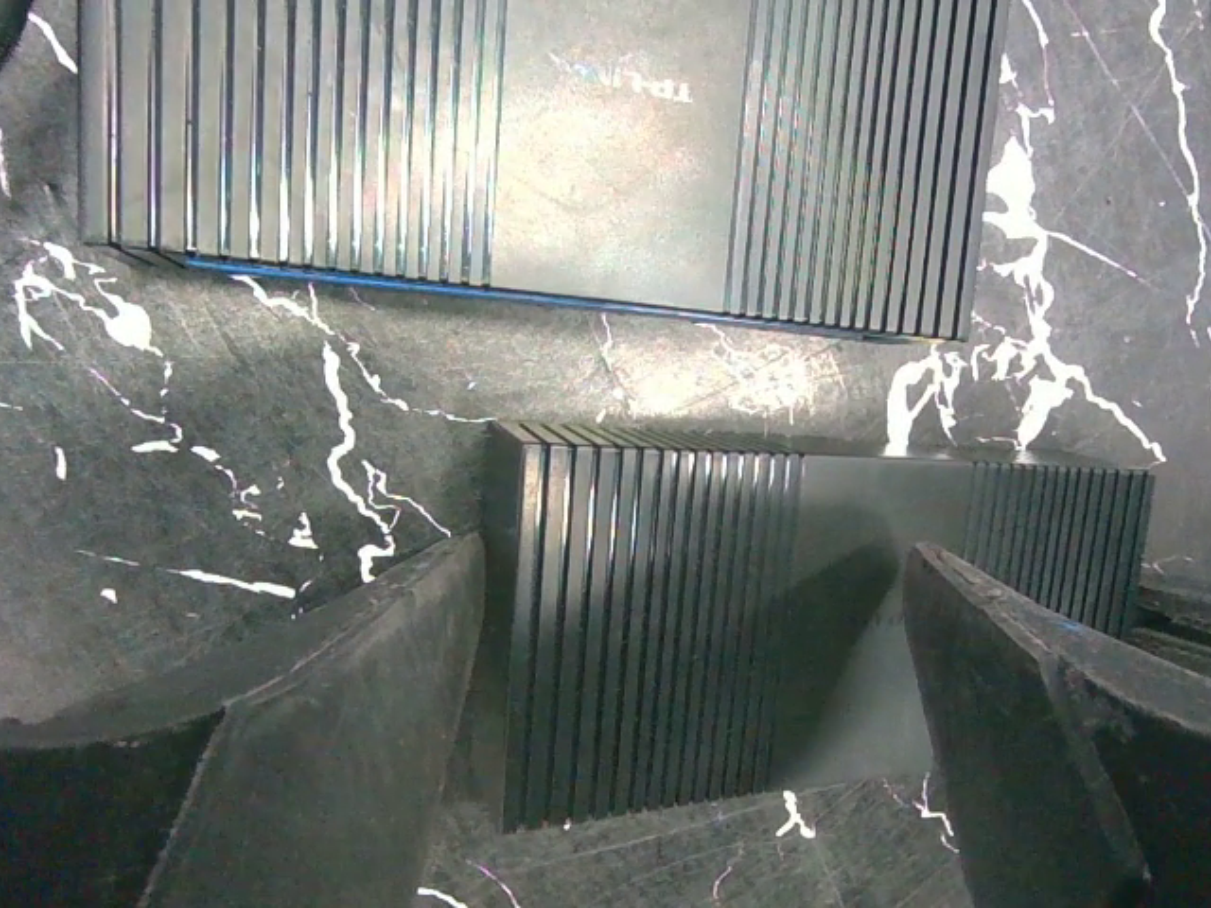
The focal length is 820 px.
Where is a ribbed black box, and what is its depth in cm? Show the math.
Location: (710, 159)
Opposite edges: (82, 169), (986, 169)
Size in pixels = 986 - 82 = 904 px
Physical size ~ 13.9 cm
Depth = focal length * physical size / size in pixels = 820 * 13.9 / 904 = 12.6 cm
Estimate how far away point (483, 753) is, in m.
0.143
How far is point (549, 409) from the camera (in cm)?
15.3
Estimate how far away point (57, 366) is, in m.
0.123
